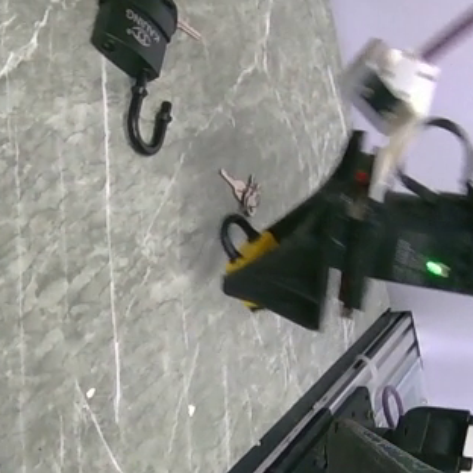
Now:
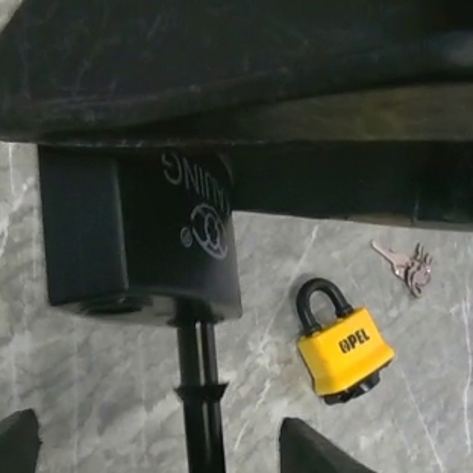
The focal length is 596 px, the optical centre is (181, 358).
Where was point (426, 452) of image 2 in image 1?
[251, 330]
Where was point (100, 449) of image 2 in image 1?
[37, 307]
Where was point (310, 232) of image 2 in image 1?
[178, 158]
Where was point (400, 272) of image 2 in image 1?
[239, 195]
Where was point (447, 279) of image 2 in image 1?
[270, 204]
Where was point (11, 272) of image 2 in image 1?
out of view
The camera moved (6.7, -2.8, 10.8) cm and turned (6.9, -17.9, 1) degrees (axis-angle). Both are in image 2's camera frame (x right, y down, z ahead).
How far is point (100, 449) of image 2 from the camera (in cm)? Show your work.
In image 1: (37, 307)
Lens distortion: small
Corrected for the turn = (37, 307) rotated by (-6.9, 17.9, -1) degrees = (226, 381)
Shift in x = 226 − 100 = 126 px
Pixels from centre = 226 − 181 = 45 px
Depth = (focal length × move right − pixels from centre × move ahead) ÷ shift = (596 × 6.7 − 45 × 10.8) ÷ 126 = (3993.2 − 486) ÷ 126 = 3507.2 ÷ 126 = 27.8 cm
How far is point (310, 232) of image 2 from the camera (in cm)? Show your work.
In image 1: (178, 158)
Lens distortion: small
Corrected for the turn = (178, 158) rotated by (-6.9, 17.9, -1) degrees = (364, 227)
Shift in x = 364 − 310 = 54 px
Pixels from centre = 364 − 181 = 183 px
Depth = (focal length × move right − pixels from centre × move ahead) ÷ shift = (596 × 6.7 − 183 × 10.8) ÷ 54 = (3993.2 − 1976.4) ÷ 54 = 2016.8 ÷ 54 = 37.3 cm
